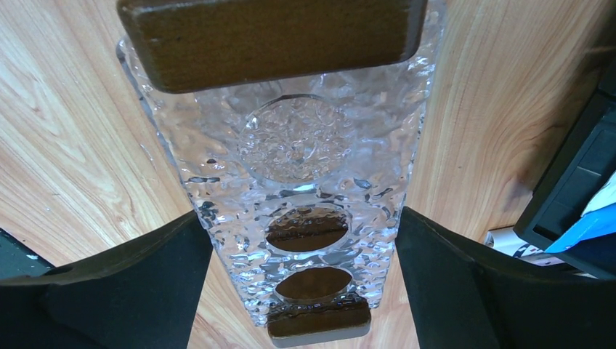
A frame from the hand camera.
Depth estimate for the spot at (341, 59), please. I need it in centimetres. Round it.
6 centimetres
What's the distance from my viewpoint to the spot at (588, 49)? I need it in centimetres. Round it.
16 centimetres
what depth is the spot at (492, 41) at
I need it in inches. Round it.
6 inches
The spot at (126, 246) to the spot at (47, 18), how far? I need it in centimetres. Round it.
10 centimetres
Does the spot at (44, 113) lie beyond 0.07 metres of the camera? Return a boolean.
true
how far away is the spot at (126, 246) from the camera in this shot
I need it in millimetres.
91 millimetres
